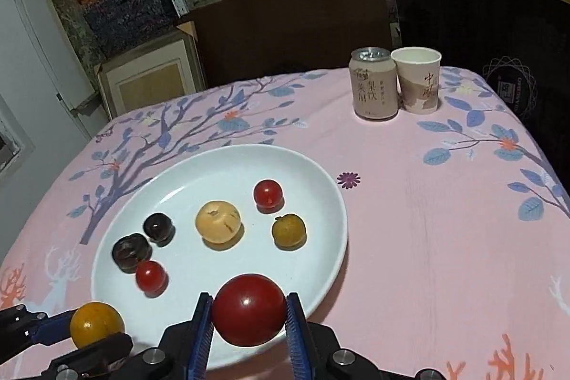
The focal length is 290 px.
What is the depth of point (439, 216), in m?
0.236
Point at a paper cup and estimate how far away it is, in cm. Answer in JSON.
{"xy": [418, 80], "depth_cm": 30.1}
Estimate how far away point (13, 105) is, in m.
0.963
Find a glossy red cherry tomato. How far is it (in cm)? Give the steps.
Location: (248, 309)
Edge pixels: (248, 273), (248, 347)
Span in the image = 347 - 273 = 74 px
Physical span: about 3.0 cm
Depth = focal length * physical span / span in the image = 290 * 3.0 / 74 = 11.8 cm
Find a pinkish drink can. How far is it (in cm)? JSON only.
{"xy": [373, 84], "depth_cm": 31.8}
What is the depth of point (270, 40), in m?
1.059
